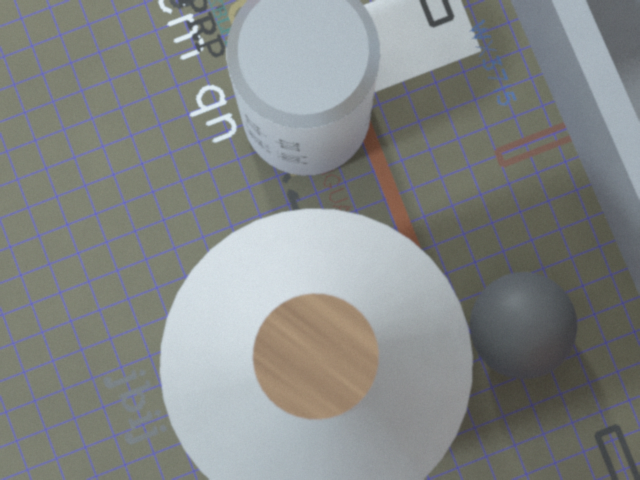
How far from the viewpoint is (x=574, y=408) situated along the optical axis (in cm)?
73.0

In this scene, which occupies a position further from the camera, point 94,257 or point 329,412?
point 94,257

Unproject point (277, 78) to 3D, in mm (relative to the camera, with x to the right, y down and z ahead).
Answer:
(-15, -55, 607)

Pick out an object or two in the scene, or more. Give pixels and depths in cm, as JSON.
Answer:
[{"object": "bottle", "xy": [316, 354], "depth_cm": 42.1}, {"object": "ball", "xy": [523, 325], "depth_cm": 69.0}]

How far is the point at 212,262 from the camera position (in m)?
0.495

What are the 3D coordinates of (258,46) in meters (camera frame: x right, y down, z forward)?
(-0.021, -0.066, 0.608)

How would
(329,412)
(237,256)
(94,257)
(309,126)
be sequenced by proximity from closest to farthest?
(329,412) < (237,256) < (309,126) < (94,257)

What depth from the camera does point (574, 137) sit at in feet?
2.403

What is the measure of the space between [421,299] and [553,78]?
0.875 ft

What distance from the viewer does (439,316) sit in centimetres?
48.6

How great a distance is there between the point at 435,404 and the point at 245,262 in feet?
0.211

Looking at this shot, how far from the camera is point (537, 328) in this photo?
69.0 cm

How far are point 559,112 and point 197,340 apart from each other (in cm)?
30.5

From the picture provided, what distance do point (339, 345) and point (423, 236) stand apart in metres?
0.318

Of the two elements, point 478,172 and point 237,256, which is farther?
point 478,172

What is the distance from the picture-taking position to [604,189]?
0.716 metres

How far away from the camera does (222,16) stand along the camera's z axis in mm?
745

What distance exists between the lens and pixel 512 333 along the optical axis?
69.1 centimetres
